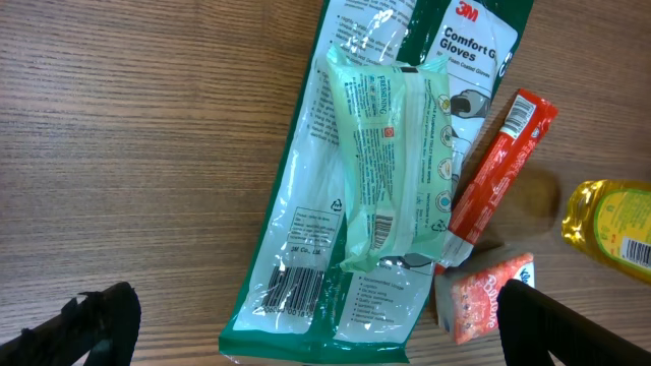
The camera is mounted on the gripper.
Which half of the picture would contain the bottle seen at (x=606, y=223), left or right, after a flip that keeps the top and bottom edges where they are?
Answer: left
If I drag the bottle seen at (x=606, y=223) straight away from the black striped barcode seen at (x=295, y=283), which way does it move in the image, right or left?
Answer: right
